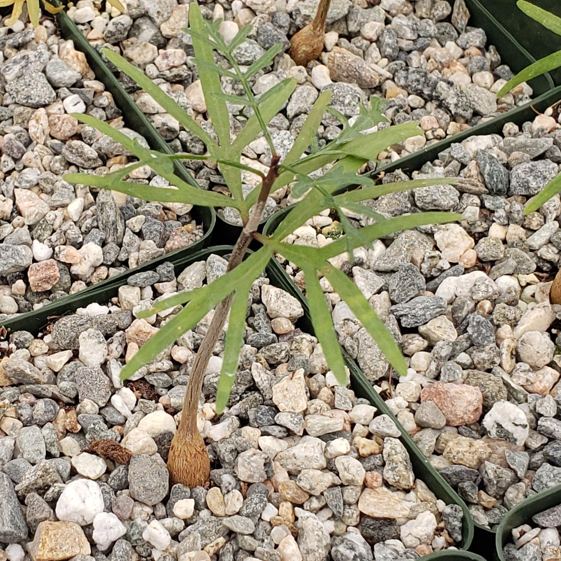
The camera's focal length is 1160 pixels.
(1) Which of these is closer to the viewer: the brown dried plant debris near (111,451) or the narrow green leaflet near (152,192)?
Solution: The narrow green leaflet.
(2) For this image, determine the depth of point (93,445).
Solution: 366 mm.
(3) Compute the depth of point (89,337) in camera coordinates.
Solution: 396 mm.
